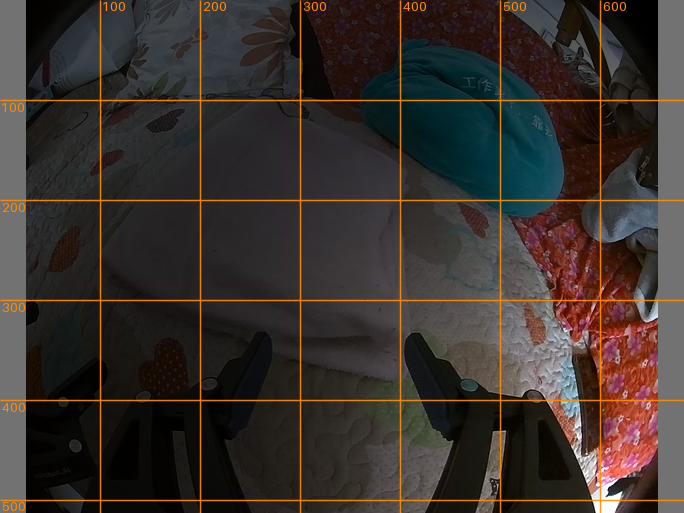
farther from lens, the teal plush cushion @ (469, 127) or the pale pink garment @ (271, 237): the teal plush cushion
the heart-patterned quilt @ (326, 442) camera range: 4.6 inches
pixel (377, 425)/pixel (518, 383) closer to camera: pixel (377, 425)
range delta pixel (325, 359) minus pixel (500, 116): -3.2 inches
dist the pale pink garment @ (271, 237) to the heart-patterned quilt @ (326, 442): 5.1 inches
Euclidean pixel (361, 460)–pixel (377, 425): 1.0 inches
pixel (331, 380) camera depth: 5.6 inches
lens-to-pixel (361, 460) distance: 4.5 inches
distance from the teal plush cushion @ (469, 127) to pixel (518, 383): 12.2 inches
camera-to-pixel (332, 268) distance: 5.6 inches
